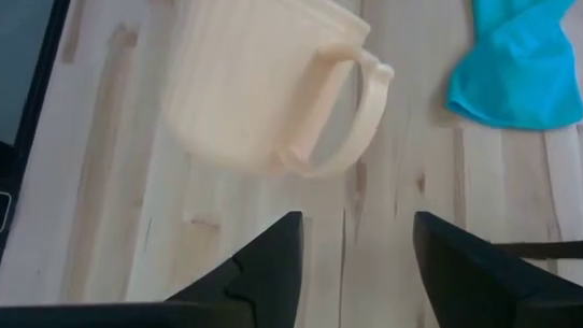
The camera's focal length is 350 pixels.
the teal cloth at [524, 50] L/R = right
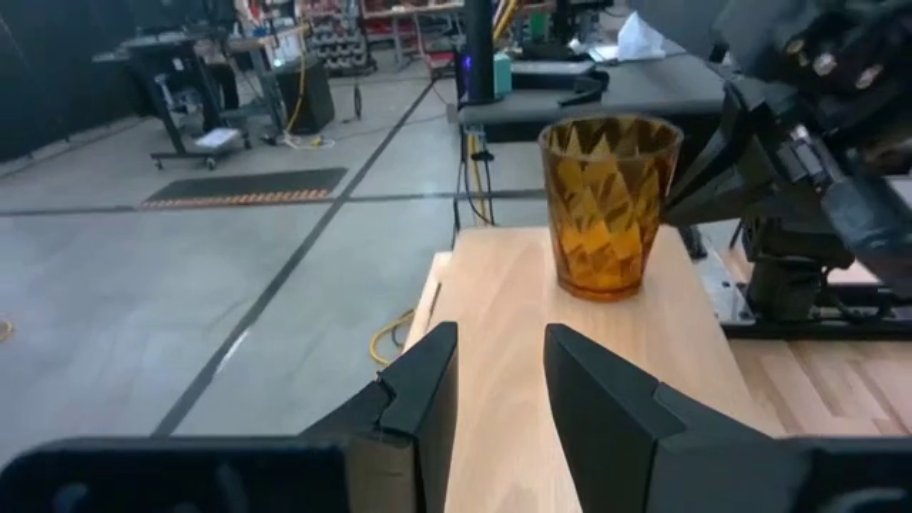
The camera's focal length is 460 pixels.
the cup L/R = right
